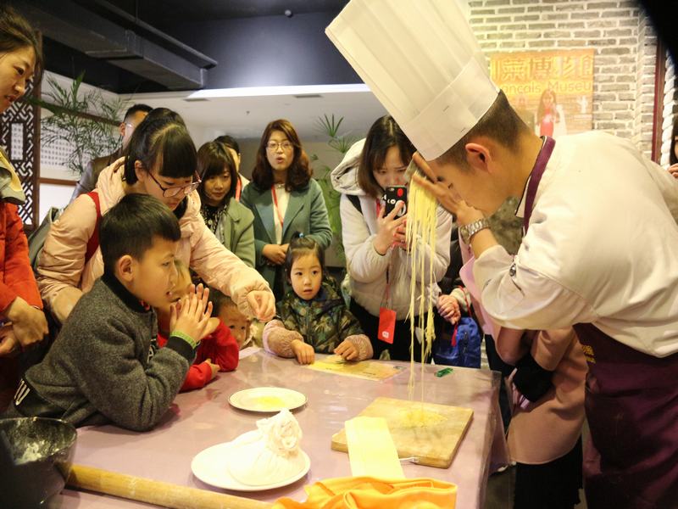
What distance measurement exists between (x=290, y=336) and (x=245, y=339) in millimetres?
410

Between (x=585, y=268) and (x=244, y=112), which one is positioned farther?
(x=244, y=112)

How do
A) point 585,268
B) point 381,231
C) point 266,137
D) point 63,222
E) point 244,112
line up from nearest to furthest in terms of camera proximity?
point 585,268 → point 63,222 → point 381,231 → point 266,137 → point 244,112

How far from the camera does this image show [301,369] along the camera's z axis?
6.95 ft

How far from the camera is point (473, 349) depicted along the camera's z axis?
3.15m

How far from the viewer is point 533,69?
5.56 meters

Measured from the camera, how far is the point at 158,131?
1.89 m

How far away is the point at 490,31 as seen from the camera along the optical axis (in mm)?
5660

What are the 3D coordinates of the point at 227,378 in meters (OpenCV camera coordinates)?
(-0.38, 0.43, 1.96)

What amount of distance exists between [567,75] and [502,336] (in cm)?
447

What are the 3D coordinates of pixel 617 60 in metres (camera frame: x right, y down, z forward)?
(2.67, -1.86, 5.46)

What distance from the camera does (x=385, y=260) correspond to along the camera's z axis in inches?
96.7

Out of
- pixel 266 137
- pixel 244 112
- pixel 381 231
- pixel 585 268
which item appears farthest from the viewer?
pixel 244 112

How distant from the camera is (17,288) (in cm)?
179

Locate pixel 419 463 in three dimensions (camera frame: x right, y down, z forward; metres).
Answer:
(0.18, 0.47, 1.29)

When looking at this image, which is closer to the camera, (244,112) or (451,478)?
(451,478)

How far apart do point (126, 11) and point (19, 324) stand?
6.59 m

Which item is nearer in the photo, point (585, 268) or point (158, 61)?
point (585, 268)

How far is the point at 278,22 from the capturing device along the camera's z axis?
7543 millimetres

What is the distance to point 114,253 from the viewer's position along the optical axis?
1.56 m

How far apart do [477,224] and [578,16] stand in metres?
4.88

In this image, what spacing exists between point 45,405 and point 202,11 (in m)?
7.10

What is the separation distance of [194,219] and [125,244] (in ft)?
2.00
